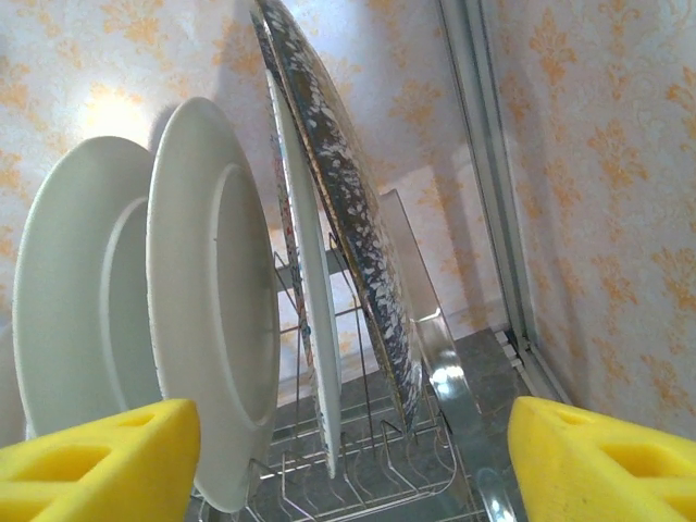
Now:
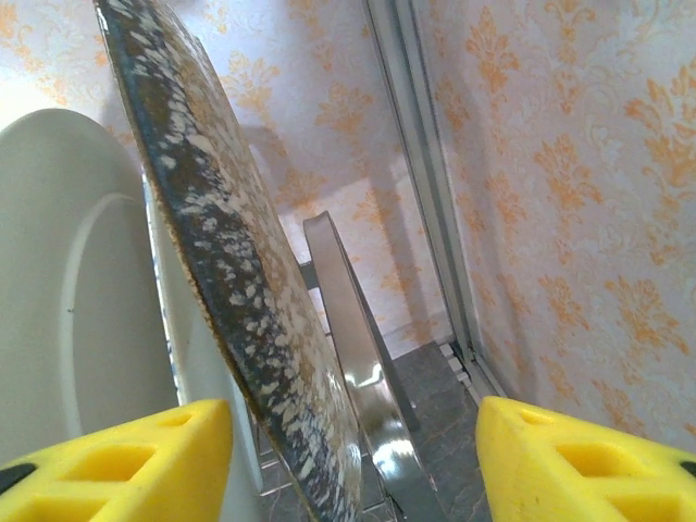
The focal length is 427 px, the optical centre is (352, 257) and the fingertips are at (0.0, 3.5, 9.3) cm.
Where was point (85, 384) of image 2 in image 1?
[225, 293]
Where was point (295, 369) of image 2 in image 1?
[384, 265]
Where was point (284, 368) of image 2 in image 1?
[377, 261]
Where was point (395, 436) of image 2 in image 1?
[449, 363]
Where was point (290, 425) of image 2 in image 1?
[380, 300]
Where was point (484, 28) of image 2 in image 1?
[546, 27]
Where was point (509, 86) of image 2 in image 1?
[567, 78]
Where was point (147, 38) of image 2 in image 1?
[294, 45]
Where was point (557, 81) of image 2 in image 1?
[608, 71]
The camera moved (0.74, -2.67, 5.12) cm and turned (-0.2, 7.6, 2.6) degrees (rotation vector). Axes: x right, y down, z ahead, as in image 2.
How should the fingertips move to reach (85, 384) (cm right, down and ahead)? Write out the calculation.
In image 1: (225, 293)
Lens distortion: small
With the camera's turn undone = (225, 293) rotated by (0.2, -7.6, -2.6) degrees = (162, 301)
Parallax in y = 301 − 384 = -83 px
Pixels from centre = 301 − 257 = 44 px
Depth = (focal length × move down − pixels from centre × move ahead) ÷ parallax = (427 × (-2.67) − 44 × 5.12) ÷ (-83) = (-1140.09 − 225.28) ÷ (-83) = -1365.37 ÷ (-83) = 16.5 cm
Right of the camera = (x − centre x) × depth ÷ focal length = (85 − 352) × 16.5 ÷ 427 = -10.3 cm
Down from the camera = (y − centre y) × depth ÷ focal length = (384 − 257) × 16.5 ÷ 427 = 4.9 cm
Offset = (right, down, depth) − fingertips = (-10.3, 4.9, 16.5) − (0.0, 3.5, 9.3) = (-10.3, 1.4, 7.2) cm
Between the fingers? no
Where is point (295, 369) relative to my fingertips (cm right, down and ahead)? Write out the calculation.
In image 1: (384, 265)
Lens distortion: small
With the camera's turn undone = (384, 265) rotated by (0.2, -7.6, -2.6) degrees = (328, 263)
Parallax in y = 263 − 369 = -106 px
Pixels from centre = 263 − 257 = 6 px
Depth = (focal length × move down − pixels from centre × move ahead) ÷ parallax = (427 × (-2.67) − 6 × 5.12) ÷ (-106) = (-1140.09 − 30.72) ÷ (-106) = -1170.81 ÷ (-106) = 11.0 cm
Right of the camera = (x − centre x) × depth ÷ focal length = (295 − 352) × 11.0 ÷ 427 = -1.5 cm
Down from the camera = (y − centre y) × depth ÷ focal length = (369 − 257) × 11.0 ÷ 427 = 2.9 cm
Offset = (right, down, depth) − fingertips = (-1.5, 2.9, 11.0) − (0.0, 3.5, 9.3) = (-1.5, -0.6, 1.7) cm
Between the fingers? no
